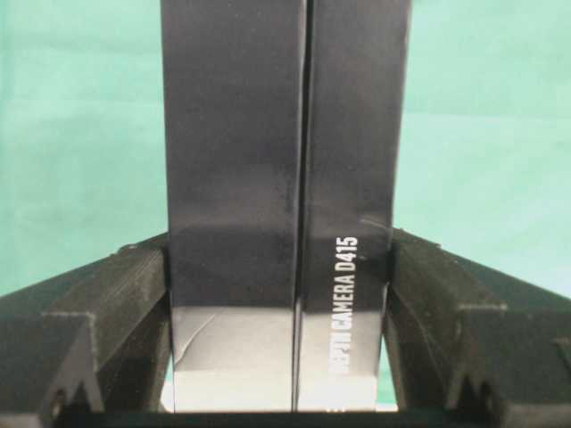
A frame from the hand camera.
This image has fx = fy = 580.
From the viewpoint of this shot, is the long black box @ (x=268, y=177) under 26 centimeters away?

yes

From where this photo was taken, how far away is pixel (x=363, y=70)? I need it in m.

approximately 0.11 meters

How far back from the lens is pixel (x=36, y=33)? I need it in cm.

approximately 40 centimeters

